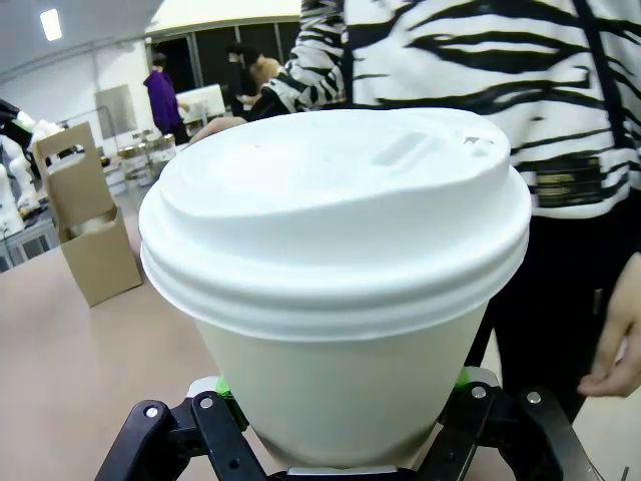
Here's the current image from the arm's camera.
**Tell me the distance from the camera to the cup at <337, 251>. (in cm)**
5.6 cm or so.

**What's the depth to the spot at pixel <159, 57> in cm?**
I'd estimate 366.4 cm.

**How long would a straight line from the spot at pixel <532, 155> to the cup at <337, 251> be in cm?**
It's about 26.1 cm.

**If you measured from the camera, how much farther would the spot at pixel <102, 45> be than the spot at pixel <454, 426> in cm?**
Depth difference is 446.0 cm.

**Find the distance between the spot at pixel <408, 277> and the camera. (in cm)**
I'd estimate 5.5 cm.

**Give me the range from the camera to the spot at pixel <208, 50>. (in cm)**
534.3 cm, roughly.

